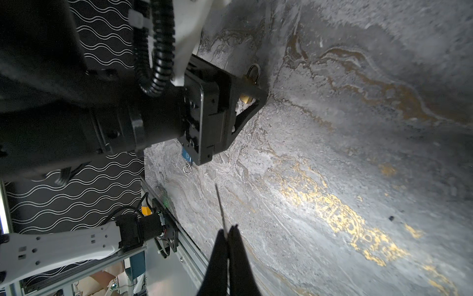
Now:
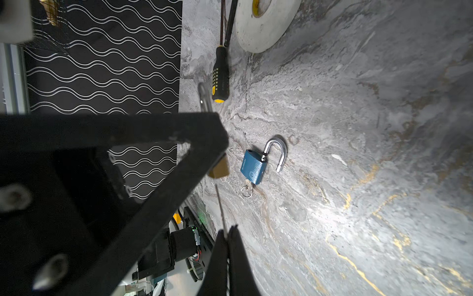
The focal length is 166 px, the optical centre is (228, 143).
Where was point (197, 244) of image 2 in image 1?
[162, 224]
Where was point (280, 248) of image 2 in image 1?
[207, 201]
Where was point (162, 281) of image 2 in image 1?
[142, 276]
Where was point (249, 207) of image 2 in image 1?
[191, 181]
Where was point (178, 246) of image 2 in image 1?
[146, 229]
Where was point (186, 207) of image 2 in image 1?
[154, 199]
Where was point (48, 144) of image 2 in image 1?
moved
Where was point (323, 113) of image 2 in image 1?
hidden
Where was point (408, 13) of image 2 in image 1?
[235, 53]
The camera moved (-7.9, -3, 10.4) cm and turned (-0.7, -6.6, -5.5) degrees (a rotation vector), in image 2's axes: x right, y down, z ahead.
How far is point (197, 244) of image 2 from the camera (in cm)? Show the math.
Match in image 1: (162, 224)
Lens distortion: small, but non-square pixels can throw off triangulation
Depth ≈ 40.0 cm
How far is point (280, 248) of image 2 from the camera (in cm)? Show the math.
Match in image 1: (207, 201)
Lens distortion: small, but non-square pixels can throw off triangulation
Depth ≈ 21.3 cm
